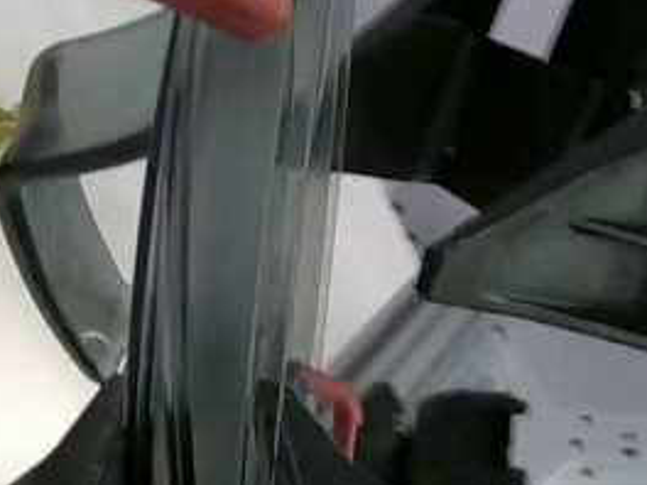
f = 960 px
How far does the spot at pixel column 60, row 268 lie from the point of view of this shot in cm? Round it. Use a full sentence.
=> From the lens, the spot at pixel column 60, row 268 is about 15 cm away.
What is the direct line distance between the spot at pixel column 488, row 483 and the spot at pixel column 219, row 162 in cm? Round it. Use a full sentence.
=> Measured point to point, the spot at pixel column 488, row 483 and the spot at pixel column 219, row 162 are 54 cm apart.
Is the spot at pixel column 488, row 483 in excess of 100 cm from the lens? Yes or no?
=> No.
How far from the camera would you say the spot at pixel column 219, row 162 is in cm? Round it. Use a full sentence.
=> The depth of the spot at pixel column 219, row 162 is 10 cm.
